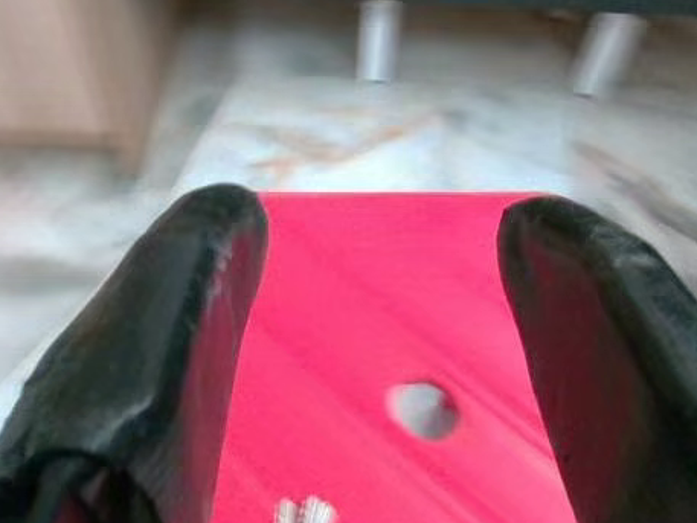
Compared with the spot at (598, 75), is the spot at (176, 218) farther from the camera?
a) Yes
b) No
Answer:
b
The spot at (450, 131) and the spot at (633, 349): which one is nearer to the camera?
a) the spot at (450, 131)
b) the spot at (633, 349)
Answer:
b
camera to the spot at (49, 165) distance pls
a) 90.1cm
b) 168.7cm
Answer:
a
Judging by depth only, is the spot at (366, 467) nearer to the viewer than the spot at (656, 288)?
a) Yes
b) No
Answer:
b
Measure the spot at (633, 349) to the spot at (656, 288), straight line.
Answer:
0.8cm.
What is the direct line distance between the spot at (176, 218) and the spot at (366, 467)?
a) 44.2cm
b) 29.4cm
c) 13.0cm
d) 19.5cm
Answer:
d
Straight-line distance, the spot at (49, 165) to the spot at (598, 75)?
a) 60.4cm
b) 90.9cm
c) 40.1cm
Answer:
b
